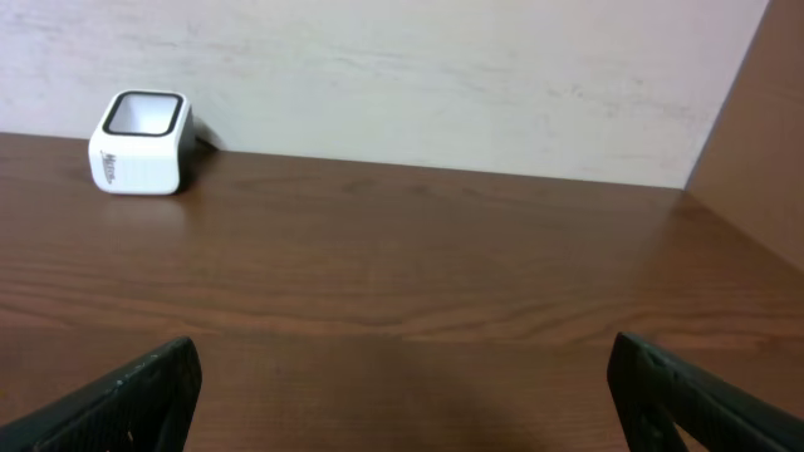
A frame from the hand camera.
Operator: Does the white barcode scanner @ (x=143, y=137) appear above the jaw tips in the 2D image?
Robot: Yes
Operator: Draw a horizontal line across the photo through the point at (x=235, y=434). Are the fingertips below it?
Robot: No
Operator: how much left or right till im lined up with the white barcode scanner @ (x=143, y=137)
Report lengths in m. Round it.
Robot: 0.27 m left
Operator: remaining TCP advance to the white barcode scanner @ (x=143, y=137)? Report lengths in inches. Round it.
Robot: Approx. 14 in
